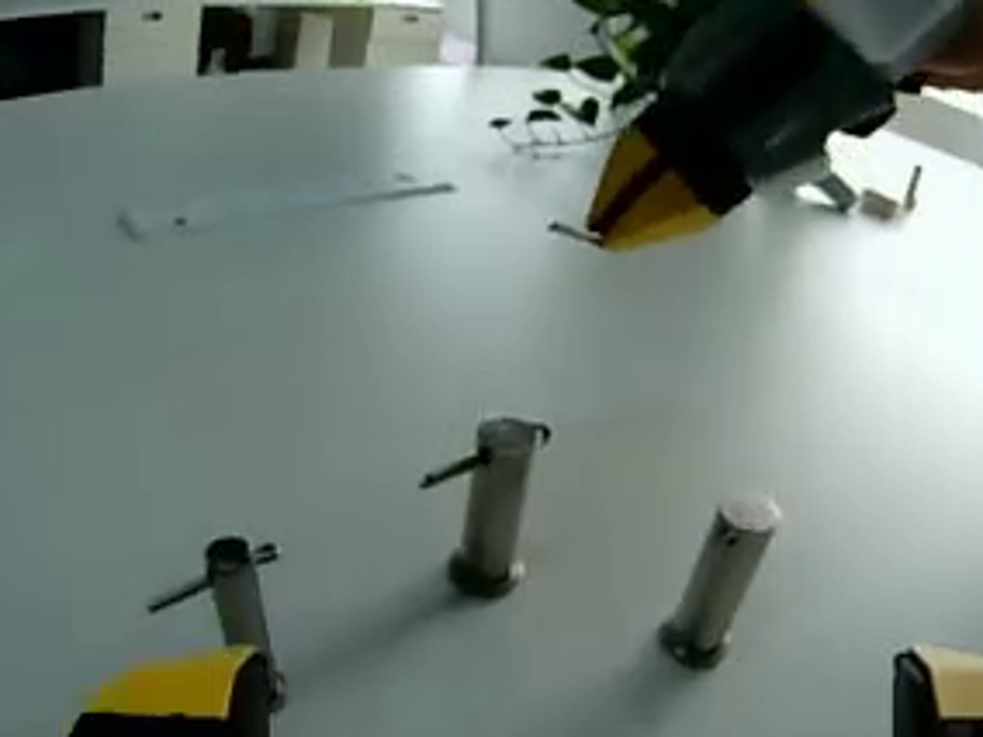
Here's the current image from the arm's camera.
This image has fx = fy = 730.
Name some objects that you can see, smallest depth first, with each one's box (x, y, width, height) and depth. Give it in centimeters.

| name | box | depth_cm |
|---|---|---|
| metal cylinder | [204, 536, 80, 173] | 16.2 |
| metal cylinder | [658, 495, 124, 173] | 21.0 |
| metal cylinder | [450, 419, 100, 180] | 24.6 |

